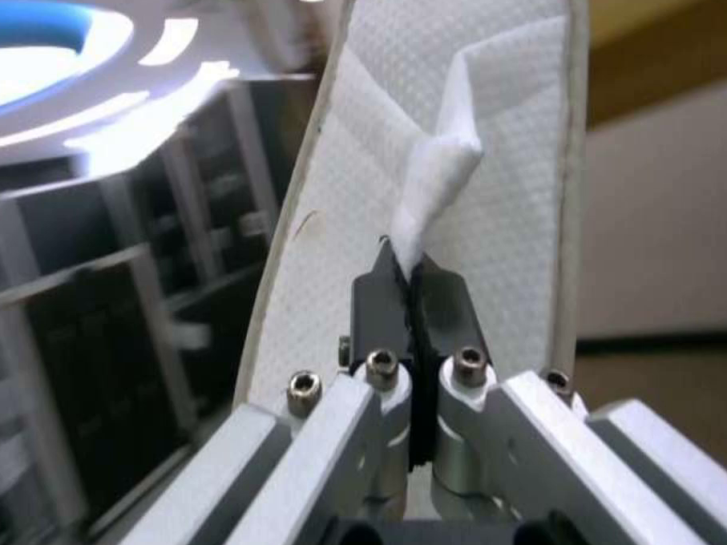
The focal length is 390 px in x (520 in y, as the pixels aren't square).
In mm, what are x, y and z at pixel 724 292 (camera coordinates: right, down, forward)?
(974, 40, 1021)

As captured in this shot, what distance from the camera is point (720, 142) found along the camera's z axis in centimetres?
96.8

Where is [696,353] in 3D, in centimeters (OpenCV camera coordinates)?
(92.2, 16.9, 105.0)

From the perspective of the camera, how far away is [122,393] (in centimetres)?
149.8

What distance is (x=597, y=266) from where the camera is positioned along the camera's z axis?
3.909 feet

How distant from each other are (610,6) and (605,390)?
80.0 cm

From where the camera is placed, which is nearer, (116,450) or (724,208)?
(724,208)

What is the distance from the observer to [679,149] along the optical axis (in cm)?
101.8

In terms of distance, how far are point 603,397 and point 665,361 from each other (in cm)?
20.8

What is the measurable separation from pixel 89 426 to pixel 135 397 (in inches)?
6.48

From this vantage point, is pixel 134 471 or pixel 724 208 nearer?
pixel 724 208

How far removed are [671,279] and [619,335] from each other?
0.619ft

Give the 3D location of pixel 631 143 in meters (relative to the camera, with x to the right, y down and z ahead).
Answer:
(0.764, -0.276, 1.077)

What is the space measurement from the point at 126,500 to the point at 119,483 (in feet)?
0.208

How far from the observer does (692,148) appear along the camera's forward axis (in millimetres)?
1001

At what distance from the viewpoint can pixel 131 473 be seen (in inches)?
58.04

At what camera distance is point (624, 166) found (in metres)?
1.099

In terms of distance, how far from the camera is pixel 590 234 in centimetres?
117.9

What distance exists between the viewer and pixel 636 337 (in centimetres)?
115.8

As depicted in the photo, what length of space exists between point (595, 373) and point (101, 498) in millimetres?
1750
